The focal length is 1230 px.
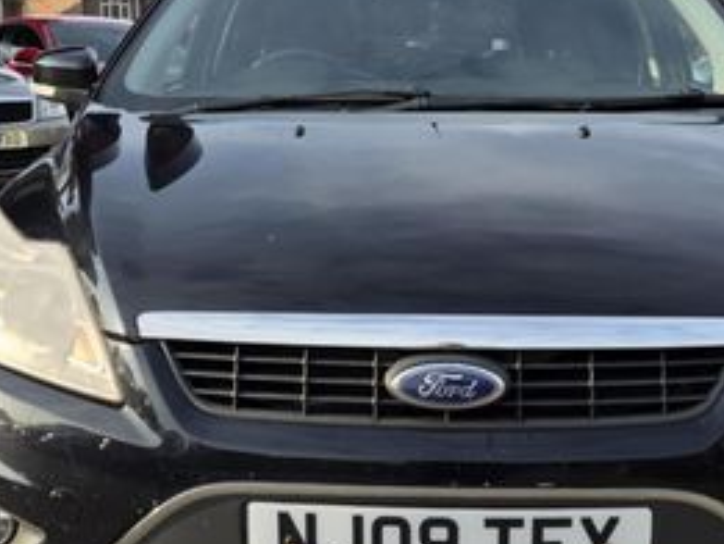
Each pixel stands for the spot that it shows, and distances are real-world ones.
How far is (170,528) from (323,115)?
3.55 feet

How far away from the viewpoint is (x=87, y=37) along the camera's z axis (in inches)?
554

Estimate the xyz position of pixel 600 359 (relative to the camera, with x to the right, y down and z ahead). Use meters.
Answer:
(0.33, 0.12, 1.69)

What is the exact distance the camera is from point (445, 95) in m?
2.65

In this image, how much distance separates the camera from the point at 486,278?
5.86 ft

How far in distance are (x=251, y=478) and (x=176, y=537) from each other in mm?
144

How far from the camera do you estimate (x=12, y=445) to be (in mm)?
1808

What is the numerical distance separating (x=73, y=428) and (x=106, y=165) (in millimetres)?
671

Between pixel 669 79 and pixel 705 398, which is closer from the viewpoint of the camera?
pixel 705 398

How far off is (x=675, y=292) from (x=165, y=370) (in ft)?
2.43

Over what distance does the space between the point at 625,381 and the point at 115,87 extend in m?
1.59

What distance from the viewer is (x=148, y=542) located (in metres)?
1.70

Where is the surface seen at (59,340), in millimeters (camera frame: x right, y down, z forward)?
(-454, 103, 1844)

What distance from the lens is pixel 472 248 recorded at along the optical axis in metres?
1.86

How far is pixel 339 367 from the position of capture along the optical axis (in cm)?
169

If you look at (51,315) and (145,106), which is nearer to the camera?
(51,315)

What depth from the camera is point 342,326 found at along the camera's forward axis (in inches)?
66.7

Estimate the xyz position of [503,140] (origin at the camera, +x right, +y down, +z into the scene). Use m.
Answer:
(0.27, -0.25, 2.34)

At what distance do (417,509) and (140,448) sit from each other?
40 cm

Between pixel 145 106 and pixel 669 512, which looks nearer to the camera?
pixel 669 512

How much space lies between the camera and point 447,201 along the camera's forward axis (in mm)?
2020
